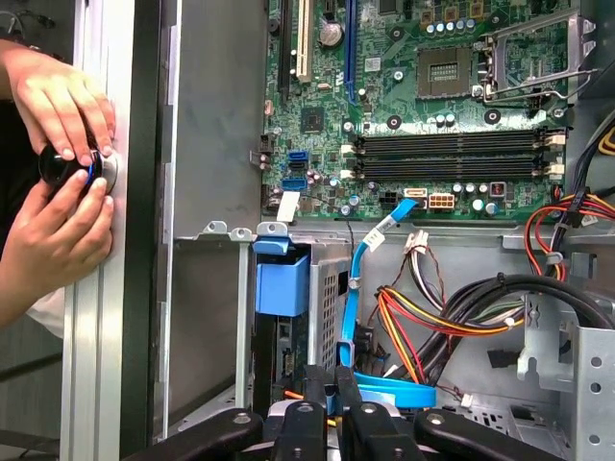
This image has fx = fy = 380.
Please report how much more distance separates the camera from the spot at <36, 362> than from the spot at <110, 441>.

82.2 centimeters

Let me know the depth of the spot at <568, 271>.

26.1 centimeters

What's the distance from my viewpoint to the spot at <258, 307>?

20.0 centimeters

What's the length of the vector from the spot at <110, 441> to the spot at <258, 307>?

36.8 centimeters

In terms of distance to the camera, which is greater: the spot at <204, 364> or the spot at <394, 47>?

the spot at <394, 47>

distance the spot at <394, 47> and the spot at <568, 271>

22.1 centimeters

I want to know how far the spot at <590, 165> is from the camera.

27.9 centimeters

